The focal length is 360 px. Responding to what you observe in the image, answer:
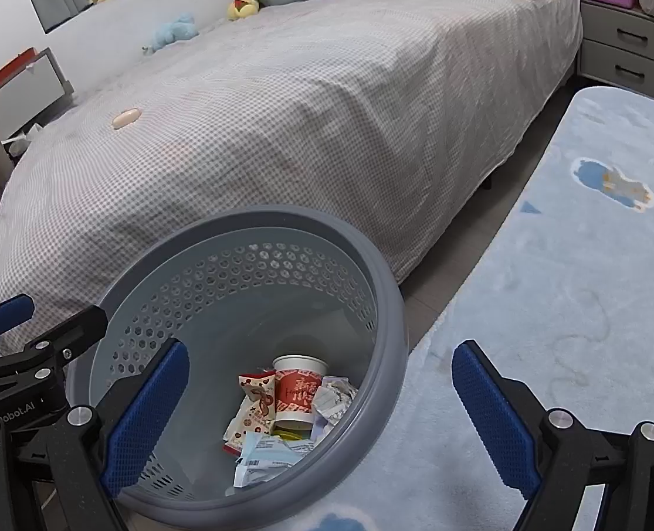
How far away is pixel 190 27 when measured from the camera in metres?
1.288

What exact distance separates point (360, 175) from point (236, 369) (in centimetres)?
31.3

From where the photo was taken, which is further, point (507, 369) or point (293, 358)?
point (293, 358)

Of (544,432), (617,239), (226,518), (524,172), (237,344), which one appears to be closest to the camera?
(544,432)

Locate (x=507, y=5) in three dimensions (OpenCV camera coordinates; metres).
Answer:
(0.425, -0.596, 0.597)

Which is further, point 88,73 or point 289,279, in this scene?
point 88,73

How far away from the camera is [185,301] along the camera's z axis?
35.2 centimetres

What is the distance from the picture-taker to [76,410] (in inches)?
2.77

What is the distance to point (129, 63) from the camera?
1.315 meters

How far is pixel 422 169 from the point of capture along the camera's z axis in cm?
58.5

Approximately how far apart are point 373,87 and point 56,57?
157.7cm

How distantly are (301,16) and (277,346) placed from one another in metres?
0.863

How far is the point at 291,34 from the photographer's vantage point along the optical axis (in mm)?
611

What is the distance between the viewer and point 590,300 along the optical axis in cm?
18.8

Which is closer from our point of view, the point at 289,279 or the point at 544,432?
the point at 544,432

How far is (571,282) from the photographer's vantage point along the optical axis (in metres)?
0.202

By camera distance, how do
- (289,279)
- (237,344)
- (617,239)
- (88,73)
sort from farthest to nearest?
(88,73) → (237,344) → (289,279) → (617,239)

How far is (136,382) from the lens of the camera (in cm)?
8.7

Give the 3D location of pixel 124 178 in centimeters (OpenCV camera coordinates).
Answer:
(-22.1, -9.3, 34.0)

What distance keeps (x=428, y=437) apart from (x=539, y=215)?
0.616 ft

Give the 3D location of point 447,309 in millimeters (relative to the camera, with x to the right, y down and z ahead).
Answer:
(77, 29, 221)

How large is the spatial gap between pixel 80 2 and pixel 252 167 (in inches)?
69.13

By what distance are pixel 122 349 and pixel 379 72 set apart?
18.18 inches
